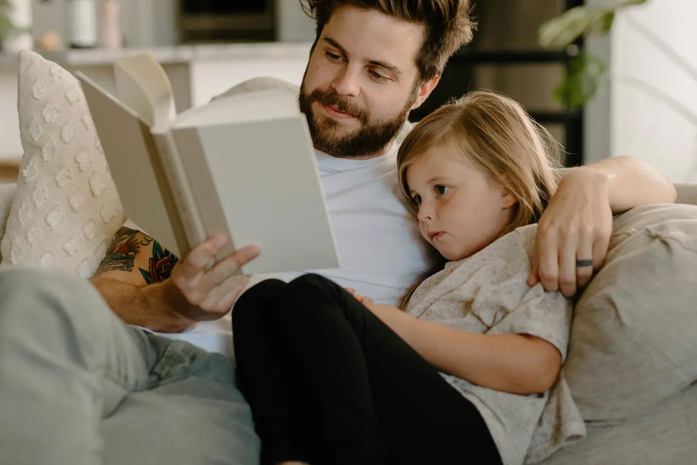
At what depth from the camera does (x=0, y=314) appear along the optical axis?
1.06 meters

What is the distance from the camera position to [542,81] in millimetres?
4301

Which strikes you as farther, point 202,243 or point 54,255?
point 54,255

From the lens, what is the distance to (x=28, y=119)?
1.86 m

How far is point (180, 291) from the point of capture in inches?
52.0

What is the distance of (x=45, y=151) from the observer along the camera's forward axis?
1844mm

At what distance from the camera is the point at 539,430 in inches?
51.5

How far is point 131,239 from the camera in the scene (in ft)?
5.55

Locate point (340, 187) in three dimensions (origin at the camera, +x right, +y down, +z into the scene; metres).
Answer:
(-0.01, -0.08, 1.70)

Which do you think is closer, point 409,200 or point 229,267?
point 229,267

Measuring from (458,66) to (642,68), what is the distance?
2.63 feet

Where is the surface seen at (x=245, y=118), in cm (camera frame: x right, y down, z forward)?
(-11, -12, 107)

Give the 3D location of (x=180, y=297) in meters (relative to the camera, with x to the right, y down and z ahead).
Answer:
(-0.23, 0.09, 1.34)

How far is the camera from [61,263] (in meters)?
1.78

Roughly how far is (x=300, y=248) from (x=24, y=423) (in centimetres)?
37

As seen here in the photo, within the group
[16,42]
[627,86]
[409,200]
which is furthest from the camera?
[627,86]

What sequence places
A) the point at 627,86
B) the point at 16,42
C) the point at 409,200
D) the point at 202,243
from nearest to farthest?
the point at 202,243
the point at 409,200
the point at 16,42
the point at 627,86

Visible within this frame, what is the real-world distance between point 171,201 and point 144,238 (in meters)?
0.45

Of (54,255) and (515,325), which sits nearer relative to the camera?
(515,325)

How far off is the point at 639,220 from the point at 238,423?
619 millimetres

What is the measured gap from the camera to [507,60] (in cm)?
438

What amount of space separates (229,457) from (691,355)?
58 centimetres

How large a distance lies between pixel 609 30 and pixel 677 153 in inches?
30.1
